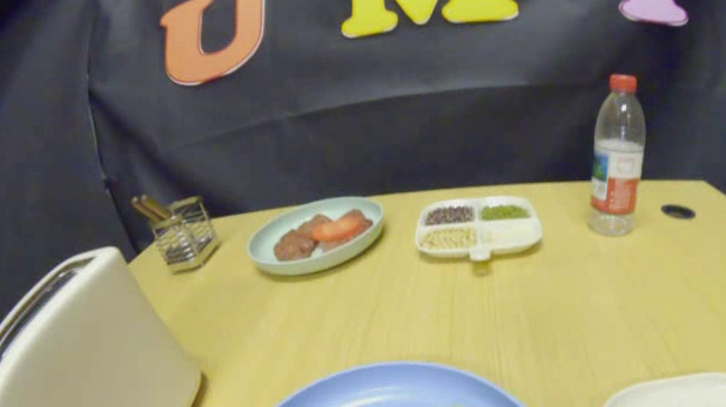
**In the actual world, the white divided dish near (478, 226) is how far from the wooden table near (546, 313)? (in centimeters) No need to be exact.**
19cm

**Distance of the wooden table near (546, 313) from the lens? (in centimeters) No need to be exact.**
30cm

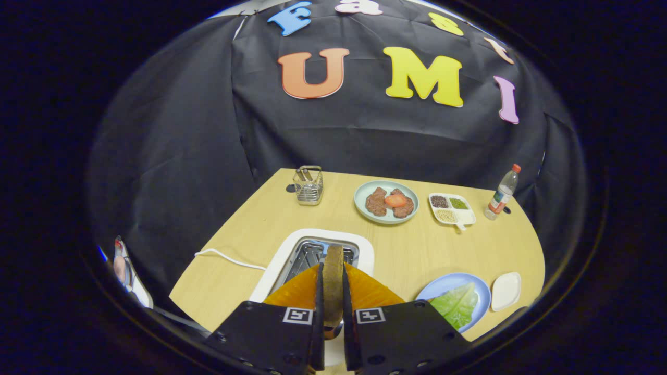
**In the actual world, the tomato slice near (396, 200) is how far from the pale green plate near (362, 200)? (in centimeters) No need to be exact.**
10cm

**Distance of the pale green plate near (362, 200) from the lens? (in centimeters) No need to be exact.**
52cm

